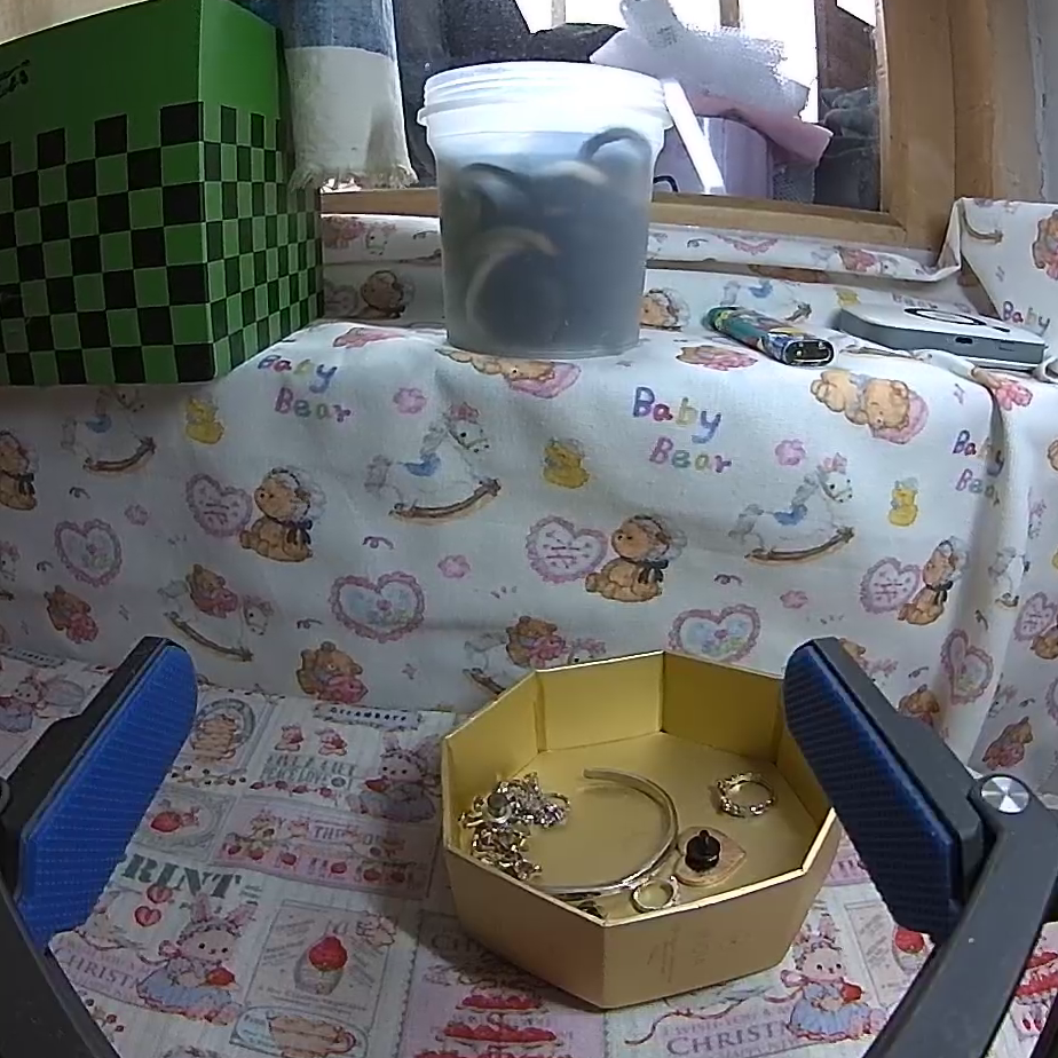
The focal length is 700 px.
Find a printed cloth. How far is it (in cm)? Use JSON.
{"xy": [380, 516], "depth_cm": 25.5}
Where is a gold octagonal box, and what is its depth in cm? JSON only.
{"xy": [686, 724], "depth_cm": 24.6}
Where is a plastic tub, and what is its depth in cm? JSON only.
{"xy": [546, 155], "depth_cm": 22.6}
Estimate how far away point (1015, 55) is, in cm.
27.6
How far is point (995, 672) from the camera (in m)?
0.227
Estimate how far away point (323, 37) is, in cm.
23.5
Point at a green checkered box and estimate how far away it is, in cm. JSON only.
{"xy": [88, 212], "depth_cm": 20.2}
